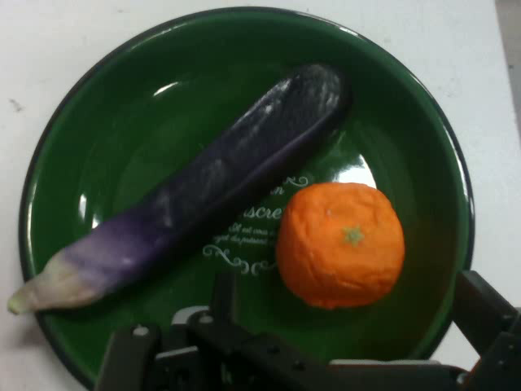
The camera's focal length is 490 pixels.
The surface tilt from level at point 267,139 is 6 degrees.
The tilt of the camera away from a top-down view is 16 degrees.
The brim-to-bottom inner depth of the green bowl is 30 mm.
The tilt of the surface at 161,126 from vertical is 80 degrees.
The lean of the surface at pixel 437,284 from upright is 41 degrees.
